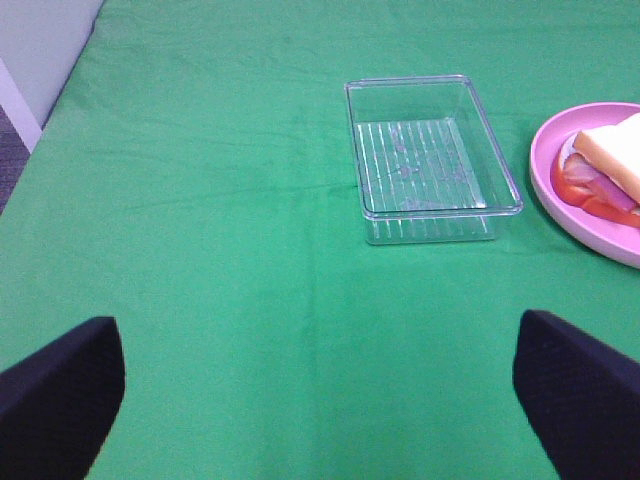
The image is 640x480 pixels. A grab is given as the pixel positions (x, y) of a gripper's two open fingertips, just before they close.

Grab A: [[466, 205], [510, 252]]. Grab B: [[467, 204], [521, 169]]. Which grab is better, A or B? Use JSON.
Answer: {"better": "A", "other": "off_balance"}

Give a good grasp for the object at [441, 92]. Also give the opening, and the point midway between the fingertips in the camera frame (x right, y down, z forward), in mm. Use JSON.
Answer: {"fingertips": [[459, 168], [534, 205]], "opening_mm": 75, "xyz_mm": [165, -29, 461]}

